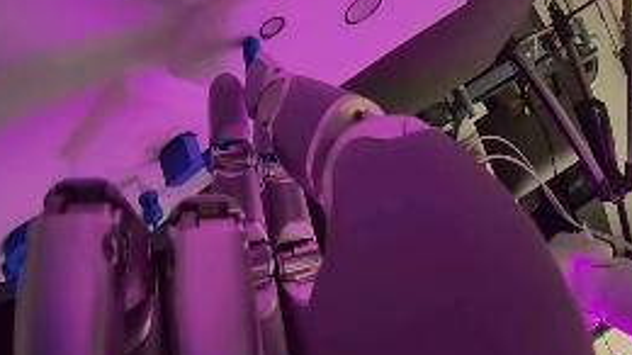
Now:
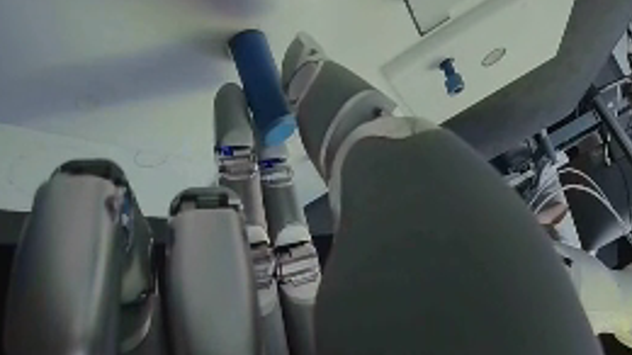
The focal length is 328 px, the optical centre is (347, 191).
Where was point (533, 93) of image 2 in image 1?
[440, 51]
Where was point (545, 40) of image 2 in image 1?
out of view
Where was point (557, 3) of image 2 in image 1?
out of view
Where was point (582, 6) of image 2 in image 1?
out of view
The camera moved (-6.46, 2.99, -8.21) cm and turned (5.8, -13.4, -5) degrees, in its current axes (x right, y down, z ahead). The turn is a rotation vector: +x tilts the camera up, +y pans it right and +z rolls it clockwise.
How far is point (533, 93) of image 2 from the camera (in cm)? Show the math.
Match in image 1: (440, 51)
Lens distortion: too large to triangulate
Depth by eye: about 38.8 cm
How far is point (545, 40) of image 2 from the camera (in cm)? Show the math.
Match in image 1: out of view, so can't triangulate
Depth by eye: about 25.6 cm
